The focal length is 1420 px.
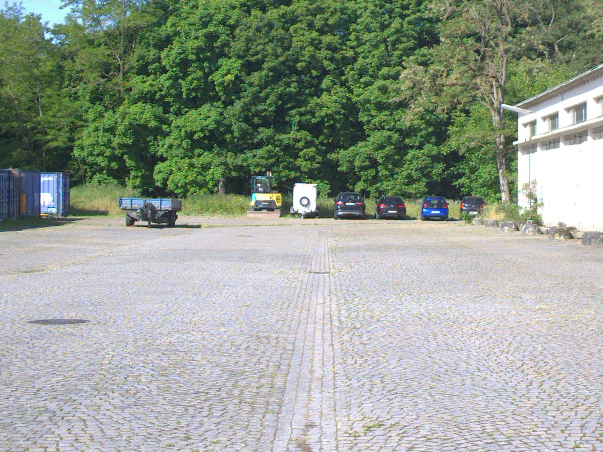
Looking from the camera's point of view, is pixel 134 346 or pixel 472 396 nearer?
pixel 472 396

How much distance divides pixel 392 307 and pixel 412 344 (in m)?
4.63

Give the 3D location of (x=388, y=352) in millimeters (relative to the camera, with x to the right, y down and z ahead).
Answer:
(846, 1230, 13798)

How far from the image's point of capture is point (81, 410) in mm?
9944

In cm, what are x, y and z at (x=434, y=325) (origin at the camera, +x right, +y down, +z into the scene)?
(153, 114, 1629)

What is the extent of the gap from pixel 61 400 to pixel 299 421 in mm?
1819

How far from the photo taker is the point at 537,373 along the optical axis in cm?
1180

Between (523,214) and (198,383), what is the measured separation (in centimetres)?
5194

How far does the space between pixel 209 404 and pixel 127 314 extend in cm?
733

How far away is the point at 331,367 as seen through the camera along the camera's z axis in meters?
12.8

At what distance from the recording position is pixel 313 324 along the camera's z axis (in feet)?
55.6

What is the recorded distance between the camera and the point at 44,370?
39.5 feet

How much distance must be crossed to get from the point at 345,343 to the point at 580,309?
421 centimetres

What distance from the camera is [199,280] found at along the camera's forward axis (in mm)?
25098

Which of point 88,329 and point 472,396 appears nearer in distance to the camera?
point 472,396

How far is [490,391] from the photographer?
35.7 feet

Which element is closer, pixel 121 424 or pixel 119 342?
pixel 121 424

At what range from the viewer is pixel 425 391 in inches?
431

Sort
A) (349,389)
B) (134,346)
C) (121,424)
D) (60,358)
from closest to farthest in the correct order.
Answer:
(121,424), (349,389), (60,358), (134,346)

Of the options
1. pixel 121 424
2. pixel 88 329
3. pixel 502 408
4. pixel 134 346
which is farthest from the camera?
pixel 88 329

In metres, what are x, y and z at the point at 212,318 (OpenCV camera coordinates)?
(-1.08, 1.12, 17.22)

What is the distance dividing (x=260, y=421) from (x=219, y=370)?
246 centimetres

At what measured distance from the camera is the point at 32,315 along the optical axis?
17.5 meters
